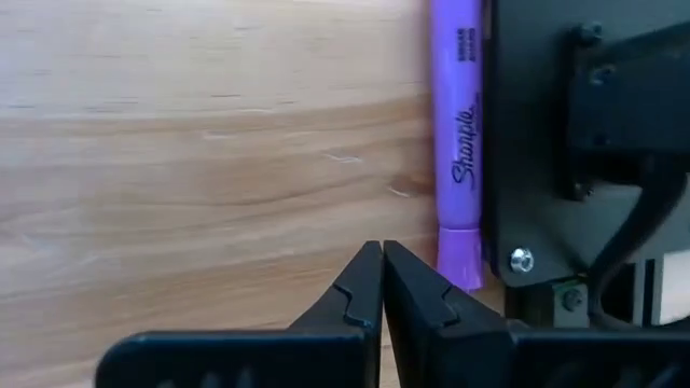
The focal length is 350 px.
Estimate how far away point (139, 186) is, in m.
0.11
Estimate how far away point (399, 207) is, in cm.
14.5
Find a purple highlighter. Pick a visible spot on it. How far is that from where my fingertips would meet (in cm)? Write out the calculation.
Where the fingertips would meet: pixel (385, 254), depth ≈ 10.9 cm
Purple highlighter: pixel (460, 46), depth ≈ 13.0 cm
Ahead = object depth − fingertip depth = 13.0 − 10.9 = 2.1 cm
Right of the fingertips ≈ 3.0 cm
Down from the fingertips ≈ -7.3 cm
Distance = √(ahead² + right² + down²) = √(2.1² + 3.0² + (-7.3)²) = 8.2 cm
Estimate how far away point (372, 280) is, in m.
0.08
